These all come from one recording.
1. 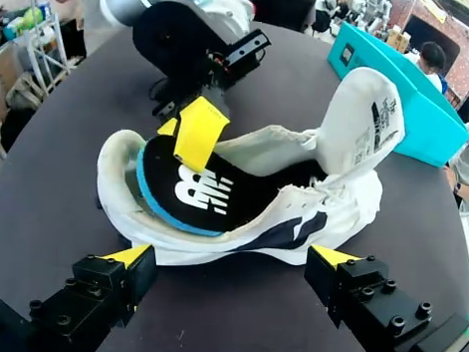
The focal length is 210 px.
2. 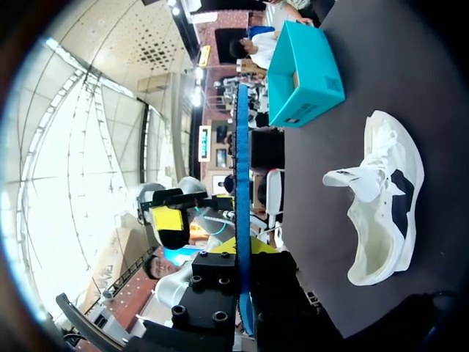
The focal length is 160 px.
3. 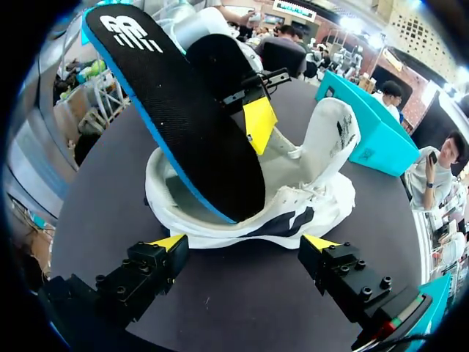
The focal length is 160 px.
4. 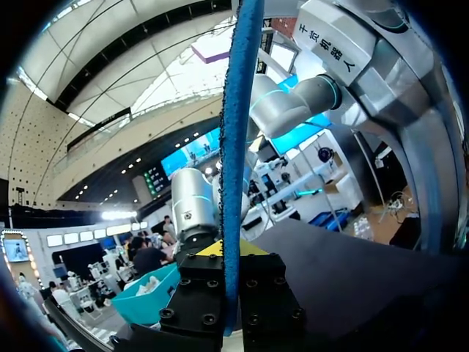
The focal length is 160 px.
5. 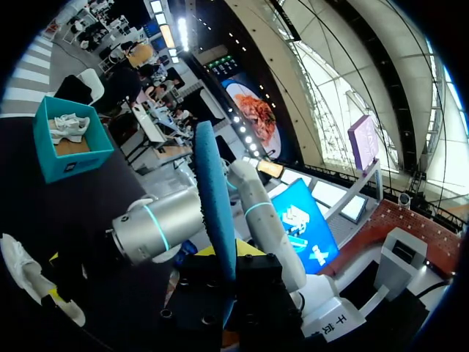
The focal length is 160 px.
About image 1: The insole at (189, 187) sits 12.9 cm from the camera.
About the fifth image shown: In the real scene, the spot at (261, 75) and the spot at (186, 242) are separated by 660.3 cm, point to point.
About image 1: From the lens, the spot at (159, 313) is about 15.1 cm away.
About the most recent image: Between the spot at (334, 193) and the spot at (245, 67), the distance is 658.8 cm.
